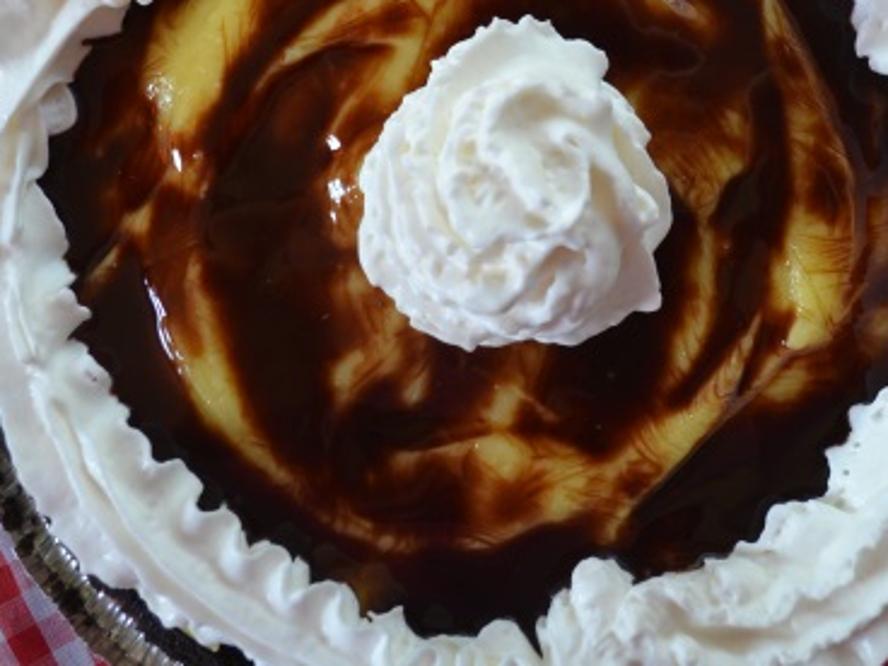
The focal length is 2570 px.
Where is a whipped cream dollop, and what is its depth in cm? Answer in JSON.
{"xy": [515, 194], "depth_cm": 45.9}
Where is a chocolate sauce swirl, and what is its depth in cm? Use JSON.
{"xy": [307, 107], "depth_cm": 50.0}
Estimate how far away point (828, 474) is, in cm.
50.0
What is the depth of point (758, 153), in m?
0.50
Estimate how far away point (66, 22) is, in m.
0.49
